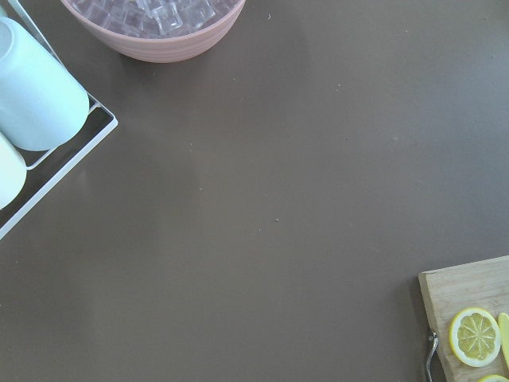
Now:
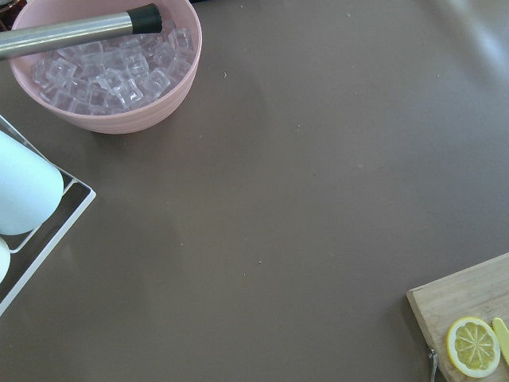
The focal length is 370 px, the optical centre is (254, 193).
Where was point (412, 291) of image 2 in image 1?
[425, 274]
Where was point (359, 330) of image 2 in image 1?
[365, 303]
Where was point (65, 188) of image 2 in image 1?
[89, 111]
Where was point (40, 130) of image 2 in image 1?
[67, 45]
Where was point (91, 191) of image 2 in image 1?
[114, 119]
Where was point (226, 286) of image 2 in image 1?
[239, 238]
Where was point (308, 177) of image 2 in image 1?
[339, 141]
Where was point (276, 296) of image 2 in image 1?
[288, 256]
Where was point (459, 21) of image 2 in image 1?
out of view
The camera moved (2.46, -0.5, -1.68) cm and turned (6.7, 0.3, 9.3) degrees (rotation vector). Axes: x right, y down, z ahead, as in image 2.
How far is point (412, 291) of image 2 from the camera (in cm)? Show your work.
Same point in image 1: (425, 274)
Lens distortion: small
With the camera's turn undone = (425, 274) rotated by (-6.7, -0.3, -9.3) degrees = (442, 290)
Disparity in x = 442 - 412 = 30 px
Pixels from centre = 442 - 254 = 188 px
Depth = (focal length · move right - pixels from centre · move ahead) / disparity = (370 · 2.46 - 188 · (-1.68)) / 30 = (910.2 - (-315.84)) / 30 = 1226.04 / 30 = 40.9 cm
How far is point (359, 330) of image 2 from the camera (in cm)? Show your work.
Same point in image 1: (365, 303)
Lens distortion: small
With the camera's turn undone = (365, 303) rotated by (-6.7, -0.3, -9.3) degrees = (388, 331)
Disparity in x = 388 - 359 = 29 px
Pixels from centre = 388 - 254 = 134 px
Depth = (focal length · move right - pixels from centre · move ahead) / disparity = (370 · 2.46 - 134 · (-1.68)) / 29 = (910.2 - (-225.12)) / 29 = 1135.32 / 29 = 39.1 cm
